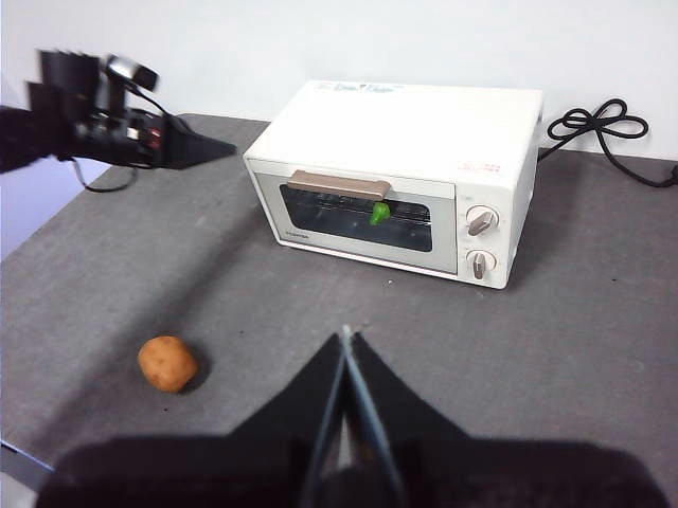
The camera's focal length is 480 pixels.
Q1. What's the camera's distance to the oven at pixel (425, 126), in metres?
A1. 0.630m

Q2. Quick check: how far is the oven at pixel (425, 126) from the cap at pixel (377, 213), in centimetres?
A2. 13.0cm

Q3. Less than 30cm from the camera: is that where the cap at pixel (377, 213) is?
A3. no

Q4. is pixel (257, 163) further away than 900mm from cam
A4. no

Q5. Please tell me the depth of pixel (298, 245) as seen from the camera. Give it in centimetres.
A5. 76.9cm

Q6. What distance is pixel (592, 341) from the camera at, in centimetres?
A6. 60.1cm

